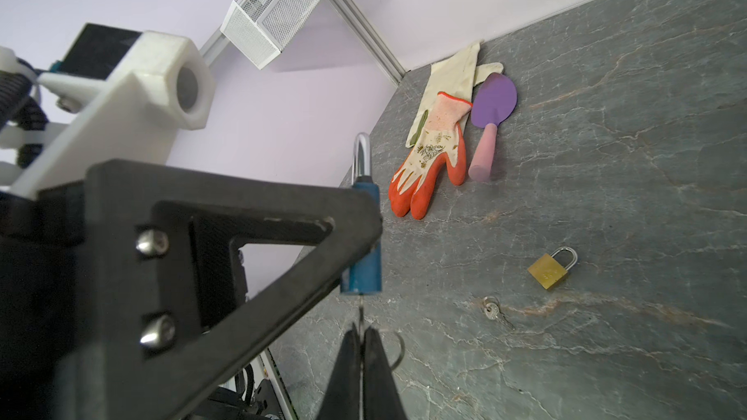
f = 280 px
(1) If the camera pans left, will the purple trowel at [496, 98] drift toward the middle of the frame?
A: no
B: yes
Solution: A
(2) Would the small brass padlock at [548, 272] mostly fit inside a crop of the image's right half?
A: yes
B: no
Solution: A
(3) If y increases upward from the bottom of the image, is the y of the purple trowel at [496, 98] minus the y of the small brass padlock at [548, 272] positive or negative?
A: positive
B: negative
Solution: A
